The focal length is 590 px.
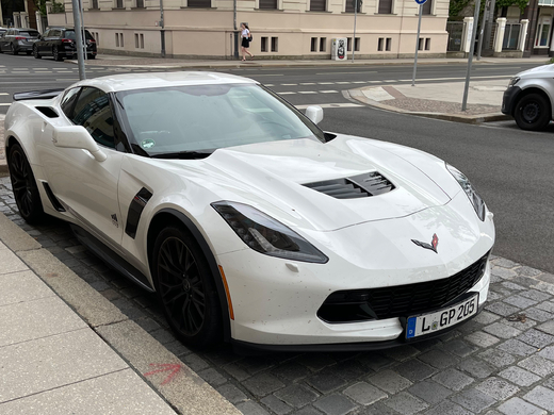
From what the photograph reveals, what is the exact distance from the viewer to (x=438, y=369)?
3109 millimetres

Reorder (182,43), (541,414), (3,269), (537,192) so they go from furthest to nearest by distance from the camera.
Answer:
(182,43)
(537,192)
(3,269)
(541,414)

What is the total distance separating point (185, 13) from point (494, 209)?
27.5m

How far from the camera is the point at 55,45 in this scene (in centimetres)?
2923

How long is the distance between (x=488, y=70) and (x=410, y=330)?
28.4 meters

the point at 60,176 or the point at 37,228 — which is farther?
the point at 37,228

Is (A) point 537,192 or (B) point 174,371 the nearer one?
(B) point 174,371

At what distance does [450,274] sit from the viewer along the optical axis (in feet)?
9.50

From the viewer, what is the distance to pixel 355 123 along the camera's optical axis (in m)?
11.6

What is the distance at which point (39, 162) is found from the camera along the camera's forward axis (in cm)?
482

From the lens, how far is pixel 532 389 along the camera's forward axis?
2.93 metres

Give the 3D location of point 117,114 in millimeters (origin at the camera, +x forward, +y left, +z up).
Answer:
(3968, 1074, 629)

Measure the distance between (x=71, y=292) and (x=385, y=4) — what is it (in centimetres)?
3512

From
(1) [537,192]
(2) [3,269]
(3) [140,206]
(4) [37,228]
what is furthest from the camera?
(1) [537,192]

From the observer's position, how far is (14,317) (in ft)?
11.3

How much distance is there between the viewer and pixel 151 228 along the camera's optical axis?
3.36 metres

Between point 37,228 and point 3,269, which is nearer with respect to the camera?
point 3,269

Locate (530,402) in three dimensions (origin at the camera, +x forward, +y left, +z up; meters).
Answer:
(2.82, -1.20, -0.93)

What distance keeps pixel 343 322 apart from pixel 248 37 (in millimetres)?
28233

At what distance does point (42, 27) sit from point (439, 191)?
56.0 m

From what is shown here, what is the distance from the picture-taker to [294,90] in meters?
17.3

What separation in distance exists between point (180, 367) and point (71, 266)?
1893mm

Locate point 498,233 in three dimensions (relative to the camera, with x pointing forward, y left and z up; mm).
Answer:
(5309, -1975, -233)
